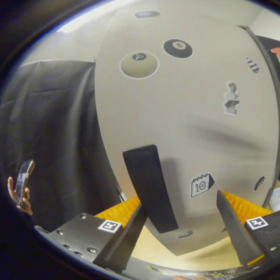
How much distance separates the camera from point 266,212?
0.049 m

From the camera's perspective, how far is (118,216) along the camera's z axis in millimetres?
95

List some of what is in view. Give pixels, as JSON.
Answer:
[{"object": "light wooden table", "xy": [155, 251]}, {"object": "white cabinet door", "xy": [185, 116]}]

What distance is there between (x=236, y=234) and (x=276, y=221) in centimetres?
3.3

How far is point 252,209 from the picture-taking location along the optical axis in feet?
0.202

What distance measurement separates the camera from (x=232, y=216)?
6.6 cm

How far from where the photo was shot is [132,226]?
84 millimetres

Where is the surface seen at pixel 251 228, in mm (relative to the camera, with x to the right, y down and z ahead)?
(63, 68, 37)

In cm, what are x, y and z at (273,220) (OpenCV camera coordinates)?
(8.3, 6.7, 3.1)

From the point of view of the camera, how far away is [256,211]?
0.186 ft

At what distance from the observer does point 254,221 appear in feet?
0.138

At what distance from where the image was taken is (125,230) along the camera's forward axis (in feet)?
0.242
